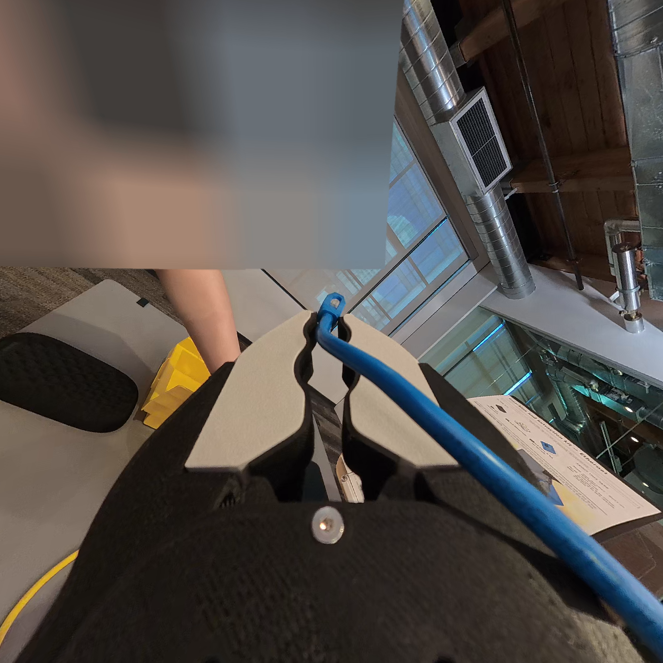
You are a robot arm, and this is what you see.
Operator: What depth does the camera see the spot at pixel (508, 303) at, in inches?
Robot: About 132.3 inches.
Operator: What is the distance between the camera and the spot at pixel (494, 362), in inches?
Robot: About 190.2 inches.
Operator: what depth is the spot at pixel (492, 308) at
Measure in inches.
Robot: About 136.1 inches.
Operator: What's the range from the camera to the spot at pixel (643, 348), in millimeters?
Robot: About 2274 millimeters.
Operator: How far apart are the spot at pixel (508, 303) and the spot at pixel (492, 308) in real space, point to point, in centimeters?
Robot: About 17.4 centimeters.
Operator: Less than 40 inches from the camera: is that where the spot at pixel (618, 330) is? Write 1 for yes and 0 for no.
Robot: 0
